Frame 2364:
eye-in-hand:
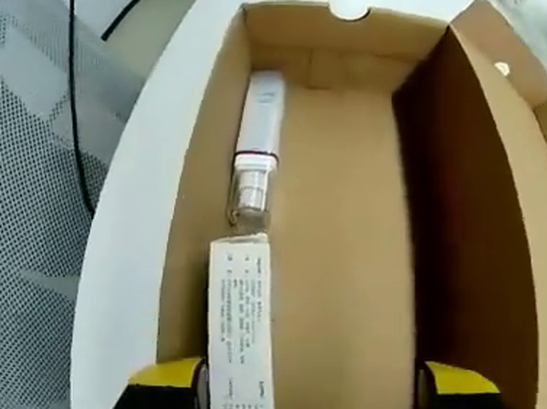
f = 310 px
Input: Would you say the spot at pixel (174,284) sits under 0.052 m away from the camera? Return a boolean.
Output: false
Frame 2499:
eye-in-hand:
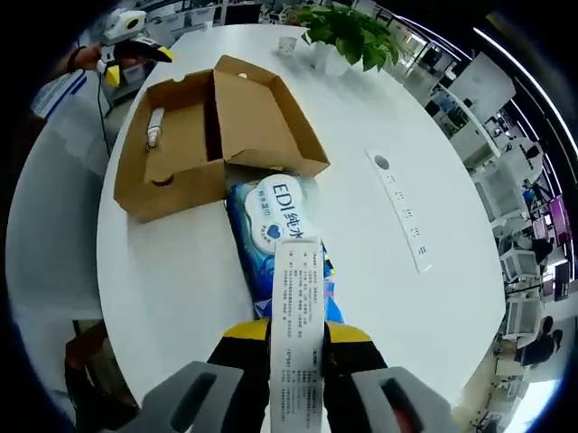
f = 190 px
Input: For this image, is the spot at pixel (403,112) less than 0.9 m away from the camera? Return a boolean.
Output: true
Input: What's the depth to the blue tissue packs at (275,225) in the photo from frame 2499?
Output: 0.203 m
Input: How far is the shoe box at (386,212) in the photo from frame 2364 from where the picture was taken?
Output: 0.203 m
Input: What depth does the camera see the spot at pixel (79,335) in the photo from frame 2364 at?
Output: 0.178 m
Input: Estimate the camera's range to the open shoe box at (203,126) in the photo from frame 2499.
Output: 0.301 m
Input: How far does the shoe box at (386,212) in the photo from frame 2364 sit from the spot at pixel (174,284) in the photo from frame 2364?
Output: 0.149 m
